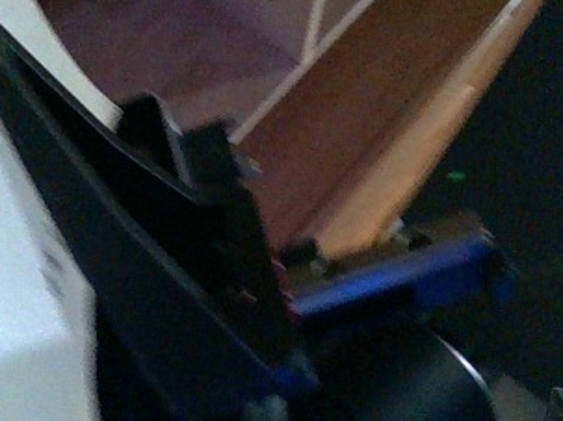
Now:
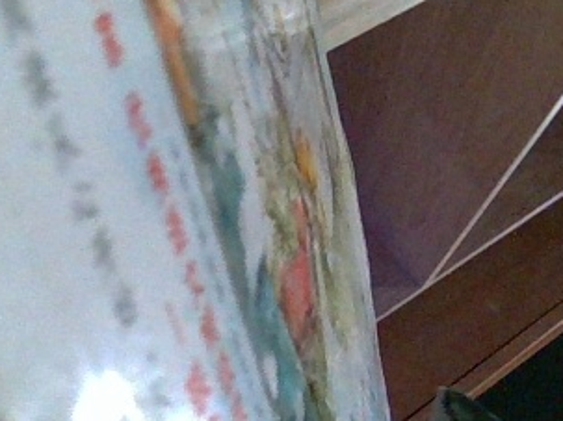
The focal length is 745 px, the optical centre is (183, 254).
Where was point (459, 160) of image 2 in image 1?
out of view
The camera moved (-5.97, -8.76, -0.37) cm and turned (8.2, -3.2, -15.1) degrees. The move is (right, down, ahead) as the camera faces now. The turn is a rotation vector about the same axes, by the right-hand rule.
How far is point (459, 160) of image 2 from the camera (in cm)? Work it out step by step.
Same point in image 1: out of view, so can't triangulate
Estimated depth ≈ 68.0 cm
